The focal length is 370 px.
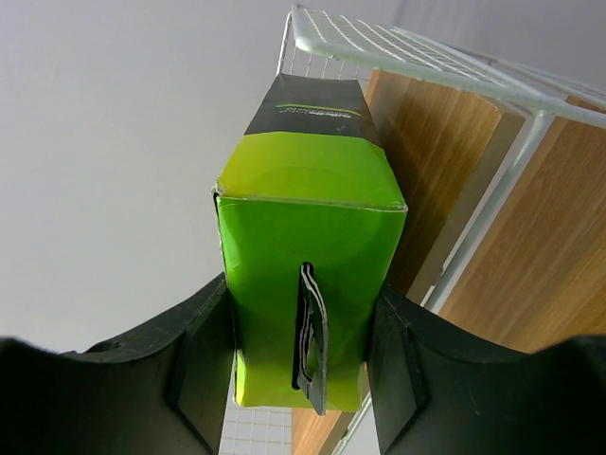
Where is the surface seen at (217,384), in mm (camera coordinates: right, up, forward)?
(-26, -48, 114)

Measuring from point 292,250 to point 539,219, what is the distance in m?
0.28

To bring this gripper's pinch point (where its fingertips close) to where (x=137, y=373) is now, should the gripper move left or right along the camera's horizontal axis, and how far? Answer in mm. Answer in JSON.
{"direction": "left", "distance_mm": 24}

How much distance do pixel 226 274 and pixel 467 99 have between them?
0.11 m

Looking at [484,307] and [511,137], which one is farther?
[484,307]

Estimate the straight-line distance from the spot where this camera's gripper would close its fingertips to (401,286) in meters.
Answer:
0.05

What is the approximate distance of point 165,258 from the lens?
0.45 metres

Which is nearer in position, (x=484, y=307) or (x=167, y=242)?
(x=484, y=307)

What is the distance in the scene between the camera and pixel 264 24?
34.1 centimetres

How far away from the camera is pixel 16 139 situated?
369mm

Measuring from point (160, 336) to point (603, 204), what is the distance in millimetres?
292

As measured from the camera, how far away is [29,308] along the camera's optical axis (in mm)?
475

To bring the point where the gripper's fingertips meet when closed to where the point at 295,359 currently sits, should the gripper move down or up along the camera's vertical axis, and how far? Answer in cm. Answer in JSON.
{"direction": "down", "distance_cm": 2.6}

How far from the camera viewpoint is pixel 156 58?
349 mm

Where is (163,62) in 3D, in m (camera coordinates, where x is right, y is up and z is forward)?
(-0.131, 0.155, 0.351)

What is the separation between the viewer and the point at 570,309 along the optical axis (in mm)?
261

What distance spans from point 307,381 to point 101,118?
1.148 ft

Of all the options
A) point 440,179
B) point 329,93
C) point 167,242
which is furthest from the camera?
point 167,242

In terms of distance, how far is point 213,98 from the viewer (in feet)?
1.20

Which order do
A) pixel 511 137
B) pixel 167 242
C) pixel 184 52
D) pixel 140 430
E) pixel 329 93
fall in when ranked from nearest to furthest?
1. pixel 140 430
2. pixel 511 137
3. pixel 329 93
4. pixel 184 52
5. pixel 167 242

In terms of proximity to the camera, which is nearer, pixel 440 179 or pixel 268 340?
pixel 268 340

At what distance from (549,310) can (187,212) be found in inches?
13.80

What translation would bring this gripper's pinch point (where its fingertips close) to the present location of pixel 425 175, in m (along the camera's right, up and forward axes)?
(0.056, 0.040, 0.010)

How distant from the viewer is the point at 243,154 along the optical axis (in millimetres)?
114

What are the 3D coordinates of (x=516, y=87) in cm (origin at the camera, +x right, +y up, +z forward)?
(7.4, 4.7, 12.7)

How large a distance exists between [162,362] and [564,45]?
0.41 m

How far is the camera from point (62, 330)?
19.72 inches
